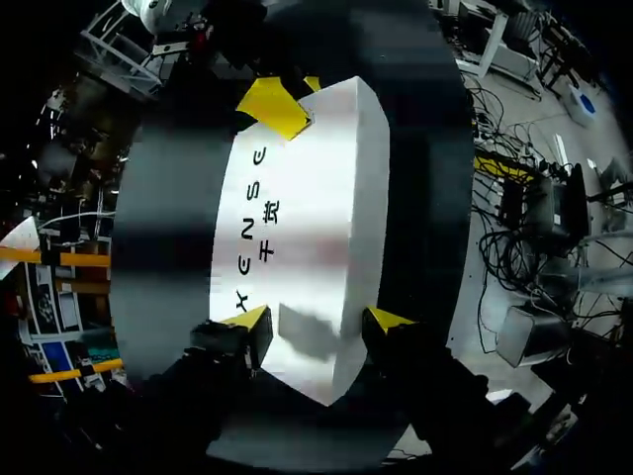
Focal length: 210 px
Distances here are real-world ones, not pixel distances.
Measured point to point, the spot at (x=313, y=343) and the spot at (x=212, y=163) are twenty-four centimetres apart.
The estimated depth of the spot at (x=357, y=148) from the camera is ten centimetres.
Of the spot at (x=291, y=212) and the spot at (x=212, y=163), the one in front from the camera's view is the spot at (x=291, y=212).
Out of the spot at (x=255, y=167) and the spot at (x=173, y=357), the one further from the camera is the spot at (x=173, y=357).
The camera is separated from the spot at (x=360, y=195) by ten centimetres.
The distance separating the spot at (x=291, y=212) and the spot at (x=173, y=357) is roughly thirty-three centimetres.
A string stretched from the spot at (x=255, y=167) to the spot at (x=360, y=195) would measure nine centimetres.
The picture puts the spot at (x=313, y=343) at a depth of ten centimetres.
